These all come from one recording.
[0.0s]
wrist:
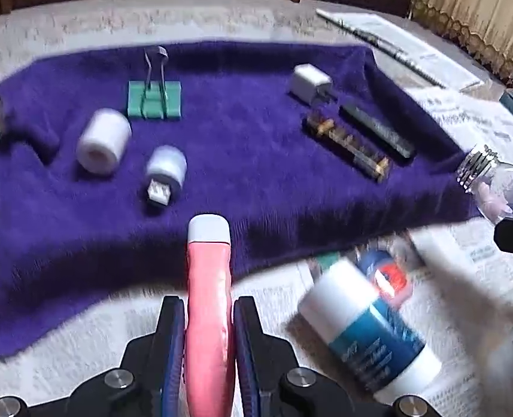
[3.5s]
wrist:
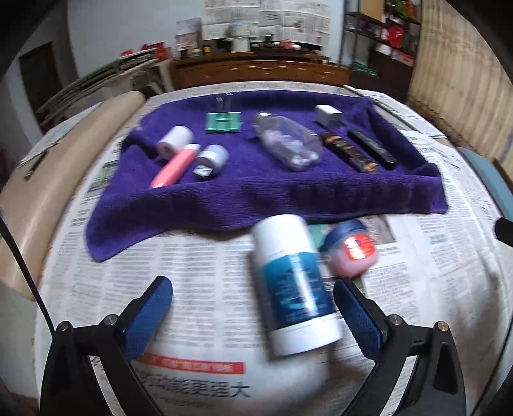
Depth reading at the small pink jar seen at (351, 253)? 114 millimeters, roughly.
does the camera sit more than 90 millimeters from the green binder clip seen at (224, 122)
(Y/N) Y
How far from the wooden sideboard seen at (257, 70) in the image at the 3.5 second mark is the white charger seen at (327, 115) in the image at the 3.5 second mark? My estimate is 1857 millimeters.
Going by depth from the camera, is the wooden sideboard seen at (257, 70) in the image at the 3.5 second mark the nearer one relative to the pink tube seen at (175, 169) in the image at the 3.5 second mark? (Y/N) N
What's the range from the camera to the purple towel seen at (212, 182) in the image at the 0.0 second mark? 237 millimeters or so.
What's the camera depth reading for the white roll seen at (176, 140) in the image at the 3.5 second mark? 181 millimeters from the camera.
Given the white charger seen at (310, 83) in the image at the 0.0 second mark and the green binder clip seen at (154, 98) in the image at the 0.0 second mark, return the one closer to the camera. I'd say the green binder clip.
